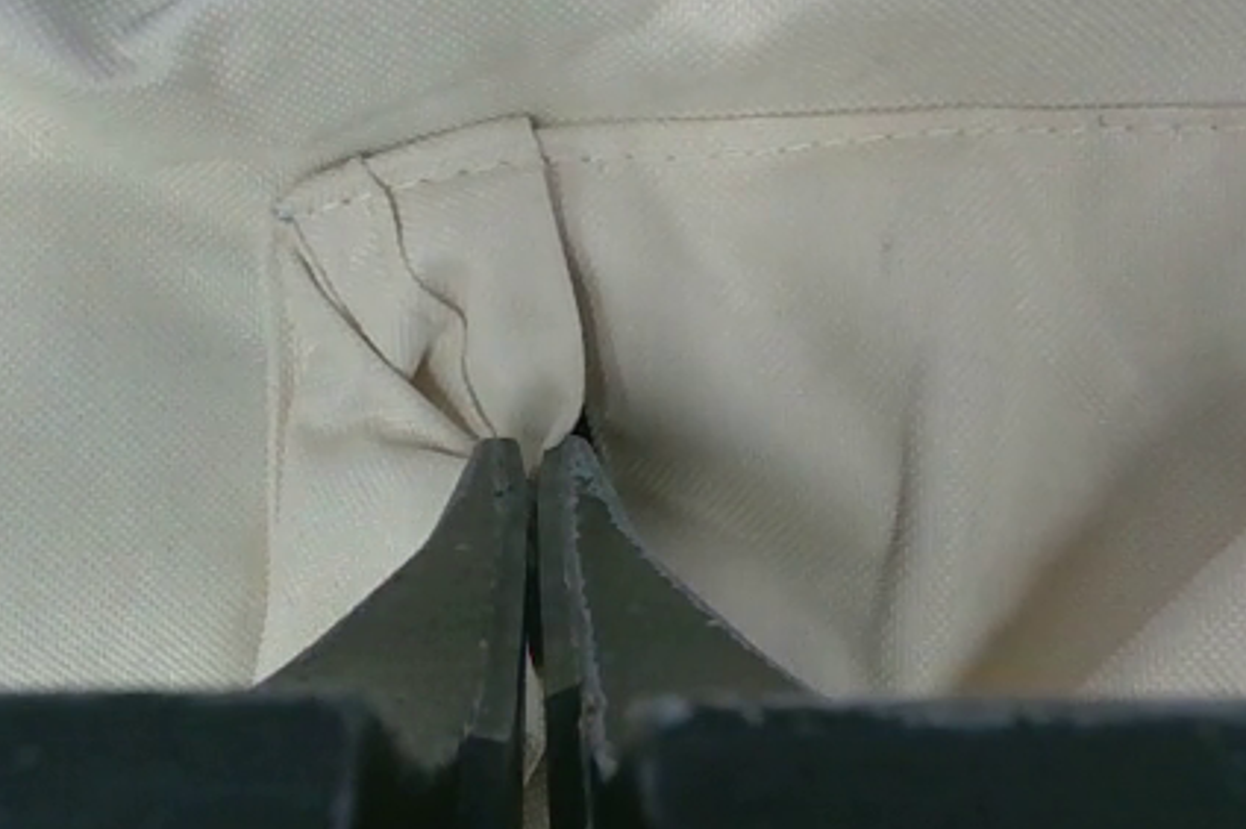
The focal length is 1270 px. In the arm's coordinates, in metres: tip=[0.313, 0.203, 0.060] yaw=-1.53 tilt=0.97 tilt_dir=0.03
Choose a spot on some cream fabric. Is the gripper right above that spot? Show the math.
Cream fabric: pixel (1100, 148)
Where the gripper would land: (538, 464)
Error right in the image: about 0.065 m
Error up in the image: about 0.036 m
Image right, in the arm's axes = (cos(yaw), sin(yaw)) = (cos(-1.53), sin(-1.53)) = (0.041, -0.999)
Image up, in the arm's axes = (-sin(yaw), cos(yaw)) = (0.999, 0.041)
Move = error right * image right + error up * image up = 0.065 * (0.041, -0.999) + 0.036 * (0.999, 0.041) = (0.039, -0.063) m
Goal = tip + move = (0.313, 0.203) + (0.039, -0.063) = (0.352, 0.140) m
Length of the move = sqrt(0.039^2 + (-0.063)^2) = 0.074 m
Lined up (within 0.02 m)? 0.074 >= 0.02, so no
